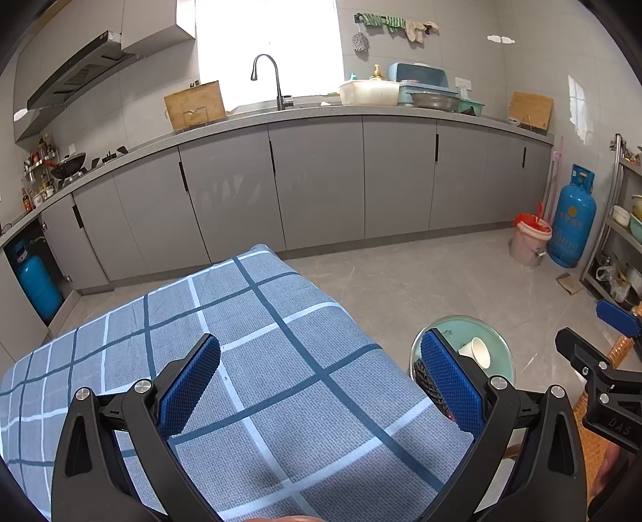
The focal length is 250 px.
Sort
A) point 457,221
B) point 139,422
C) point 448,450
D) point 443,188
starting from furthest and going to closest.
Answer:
point 457,221, point 443,188, point 448,450, point 139,422

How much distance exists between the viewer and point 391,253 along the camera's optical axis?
1365mm

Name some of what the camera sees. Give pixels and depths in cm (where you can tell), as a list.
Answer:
- bowl (502, 353): 36.2 cm
- blue checked tablecloth (261, 341): 32.8 cm
- metal shelf (626, 225)

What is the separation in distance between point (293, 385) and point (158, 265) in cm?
133.6

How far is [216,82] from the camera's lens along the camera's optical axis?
3.488 feet

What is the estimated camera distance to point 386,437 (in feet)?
0.66

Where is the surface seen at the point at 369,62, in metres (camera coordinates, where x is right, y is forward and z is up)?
(0.351, 1.254, 1.367)

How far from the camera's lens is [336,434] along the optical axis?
21.3cm

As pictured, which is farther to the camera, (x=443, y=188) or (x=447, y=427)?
(x=443, y=188)

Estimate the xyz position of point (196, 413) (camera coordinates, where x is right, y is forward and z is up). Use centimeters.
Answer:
(-14.9, 23.5, -18.3)

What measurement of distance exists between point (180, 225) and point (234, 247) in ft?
1.05

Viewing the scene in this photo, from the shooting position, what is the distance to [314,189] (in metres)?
1.16

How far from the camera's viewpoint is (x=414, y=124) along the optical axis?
1021 mm

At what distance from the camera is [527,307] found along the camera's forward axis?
88.6 centimetres

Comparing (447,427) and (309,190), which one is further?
(309,190)

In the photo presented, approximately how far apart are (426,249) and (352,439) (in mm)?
1325

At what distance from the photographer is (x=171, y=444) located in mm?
194

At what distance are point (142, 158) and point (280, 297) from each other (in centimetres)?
110.1
